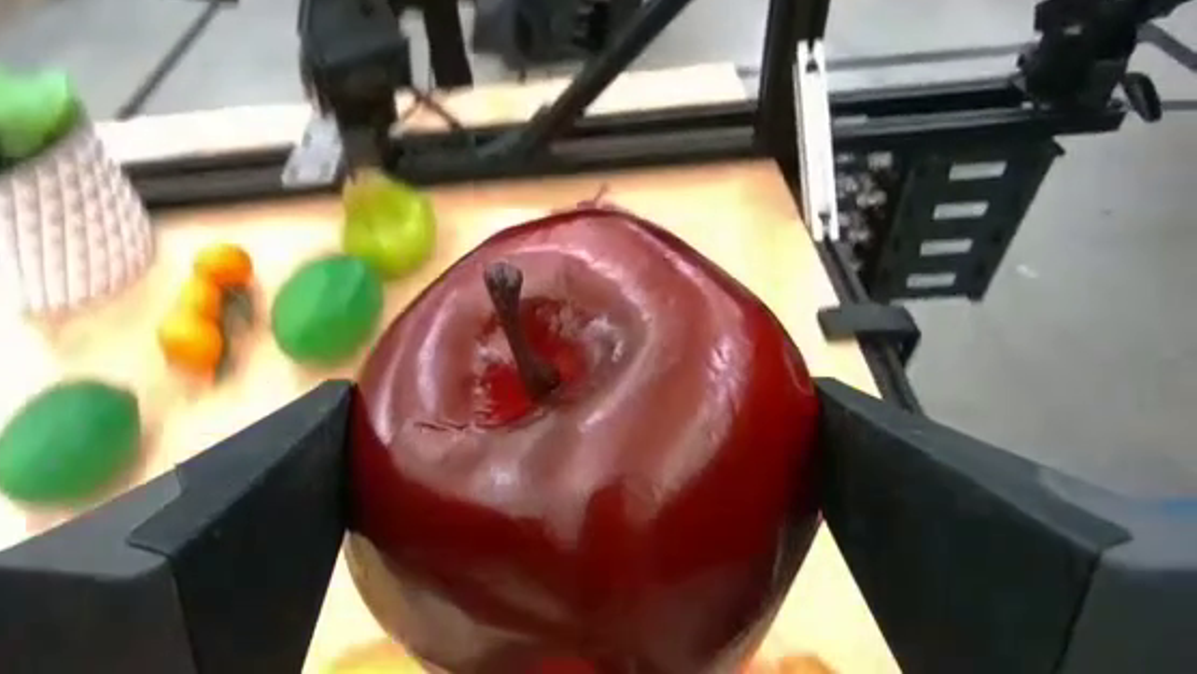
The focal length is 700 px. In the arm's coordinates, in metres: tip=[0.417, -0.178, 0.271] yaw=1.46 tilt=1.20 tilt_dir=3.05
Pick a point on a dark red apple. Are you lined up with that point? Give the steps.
Dark red apple: pixel (582, 444)
Going straight down, the gripper lands at: (577, 414)
Gap right in the picture ≈ -0.001 m
Gap up in the picture ≈ -0.020 m
Picture right, in the arm's axes = (cos(yaw), sin(yaw)) = (cos(1.46), sin(1.46)) = (0.111, 0.994)
Picture up, in the arm's axes = (-sin(yaw), cos(yaw)) = (-0.994, 0.111)
Move = gap right × picture right + gap up × picture up = -0.001 × (0.111, 0.994) + (-0.020) × (-0.994, 0.111) = (0.020, -0.003) m
New position = tip + move = (0.417, -0.178) + (0.020, -0.003) = (0.437, -0.181) m
Length of the move = √(0.020² + (-0.003)²) = 0.02022 m
Lined up (within 0.02 m)? 0.02022 ≥ 0.02, so no
